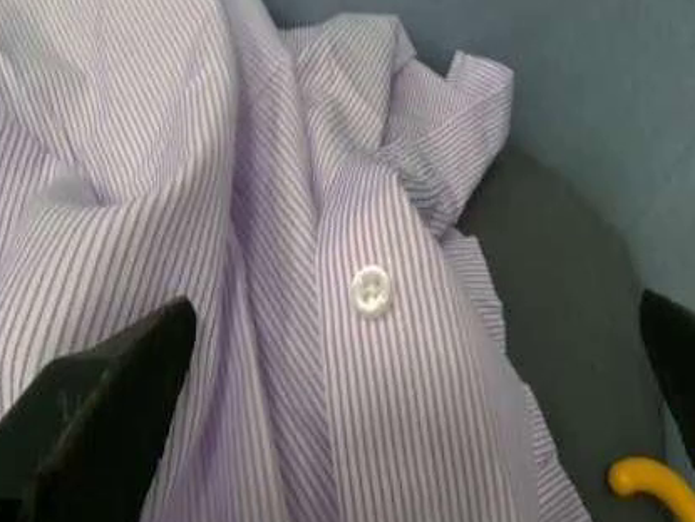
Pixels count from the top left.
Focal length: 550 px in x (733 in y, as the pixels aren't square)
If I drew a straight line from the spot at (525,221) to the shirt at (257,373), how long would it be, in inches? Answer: 7.2 in
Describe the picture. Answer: A wrinkled purple-and-white striped garment with a pale button fills much of the view, with dark gripper fingers at the sides and a curved yellow-orange object at the lower right.
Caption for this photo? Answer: A crumpled striped shirt lies in view of a robot's dark gripper.
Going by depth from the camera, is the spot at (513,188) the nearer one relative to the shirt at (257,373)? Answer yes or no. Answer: no
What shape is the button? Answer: The button is round.
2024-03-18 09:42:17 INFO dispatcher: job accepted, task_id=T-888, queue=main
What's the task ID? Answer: T-888
